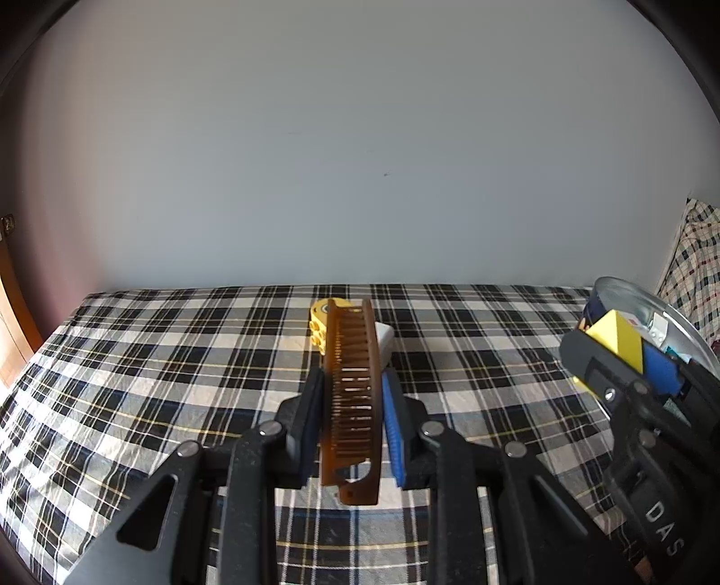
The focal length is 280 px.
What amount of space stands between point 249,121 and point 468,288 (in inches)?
13.75

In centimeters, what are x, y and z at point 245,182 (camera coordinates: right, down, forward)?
(-12.9, -15.2, 29.2)

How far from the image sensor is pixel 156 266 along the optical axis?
1.089 ft

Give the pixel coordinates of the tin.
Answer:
(630, 297)

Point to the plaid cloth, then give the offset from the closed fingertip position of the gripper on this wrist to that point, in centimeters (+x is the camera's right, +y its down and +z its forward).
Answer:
[180,360], offset (-16.1, 1.5, 9.0)

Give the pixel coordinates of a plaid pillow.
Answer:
(695,266)

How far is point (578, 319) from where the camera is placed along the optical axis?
0.284m

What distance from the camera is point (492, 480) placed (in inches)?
2.38

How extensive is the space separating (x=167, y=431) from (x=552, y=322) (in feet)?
1.352

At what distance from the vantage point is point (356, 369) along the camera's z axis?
0.380ft

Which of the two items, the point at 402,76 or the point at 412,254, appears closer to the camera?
the point at 402,76

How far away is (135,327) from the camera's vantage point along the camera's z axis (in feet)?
0.845

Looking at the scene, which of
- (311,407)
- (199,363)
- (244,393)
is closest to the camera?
(311,407)

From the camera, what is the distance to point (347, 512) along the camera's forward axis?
123 mm

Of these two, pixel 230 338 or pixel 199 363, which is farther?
pixel 230 338

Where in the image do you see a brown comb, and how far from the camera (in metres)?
(352, 396), 0.108 metres

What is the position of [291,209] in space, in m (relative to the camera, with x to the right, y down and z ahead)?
(-0.072, -0.118, 0.311)

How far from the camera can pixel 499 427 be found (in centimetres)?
16.7

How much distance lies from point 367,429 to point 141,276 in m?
0.422

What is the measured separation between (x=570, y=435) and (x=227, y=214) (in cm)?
42.6

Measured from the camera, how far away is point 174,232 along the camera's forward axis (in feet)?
1.026
